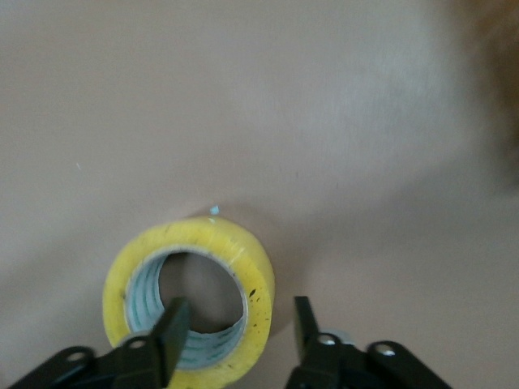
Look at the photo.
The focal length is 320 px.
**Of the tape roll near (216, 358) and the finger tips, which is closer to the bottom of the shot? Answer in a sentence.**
The tape roll near (216, 358) is closer to the bottom edge than the finger tips.

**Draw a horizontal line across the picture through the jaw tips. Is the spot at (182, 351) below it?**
Yes.

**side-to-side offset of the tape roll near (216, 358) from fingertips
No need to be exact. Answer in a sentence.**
The horizontal offset in the image from the tool tip to the tape roll near (216, 358) is 16 millimetres to the left.

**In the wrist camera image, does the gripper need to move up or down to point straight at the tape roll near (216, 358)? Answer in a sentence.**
To point straight at the tape roll near (216, 358), the robot's hand shifts in its camera picture down.

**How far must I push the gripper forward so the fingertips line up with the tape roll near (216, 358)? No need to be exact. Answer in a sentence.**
To be level with the tape roll near (216, 358), the gripper must still advance 20 millimetres.

